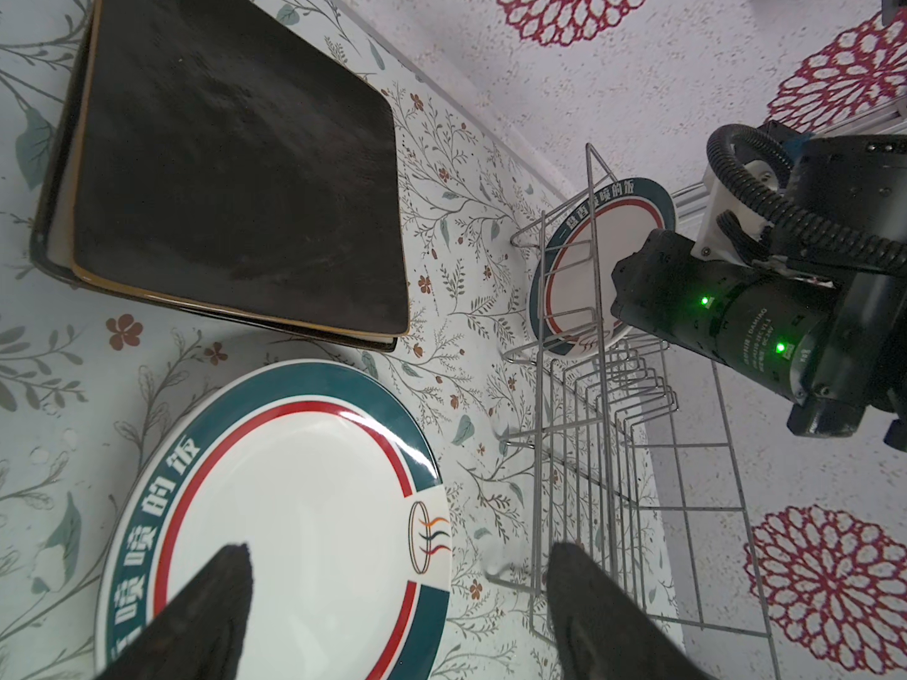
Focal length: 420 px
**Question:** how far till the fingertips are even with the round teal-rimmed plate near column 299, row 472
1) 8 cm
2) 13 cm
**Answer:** 2) 13 cm

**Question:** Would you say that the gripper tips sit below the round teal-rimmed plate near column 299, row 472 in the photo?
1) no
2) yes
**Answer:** 2) yes

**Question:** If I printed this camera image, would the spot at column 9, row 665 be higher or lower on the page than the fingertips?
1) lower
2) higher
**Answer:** 1) lower

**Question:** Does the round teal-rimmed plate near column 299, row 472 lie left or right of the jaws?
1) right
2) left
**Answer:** 2) left

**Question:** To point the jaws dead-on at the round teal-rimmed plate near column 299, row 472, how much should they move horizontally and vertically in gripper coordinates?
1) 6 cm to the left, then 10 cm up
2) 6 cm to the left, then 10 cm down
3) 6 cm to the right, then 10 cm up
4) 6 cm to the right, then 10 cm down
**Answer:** 2) 6 cm to the left, then 10 cm down

